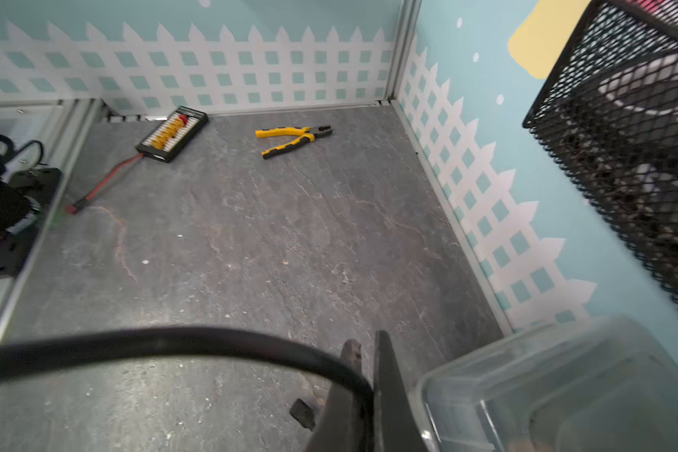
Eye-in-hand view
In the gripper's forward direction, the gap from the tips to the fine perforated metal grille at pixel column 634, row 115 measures 94 mm.
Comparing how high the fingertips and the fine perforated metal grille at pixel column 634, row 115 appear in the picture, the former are lower.
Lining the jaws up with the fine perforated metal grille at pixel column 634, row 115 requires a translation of 155 mm to the right and 68 mm up.
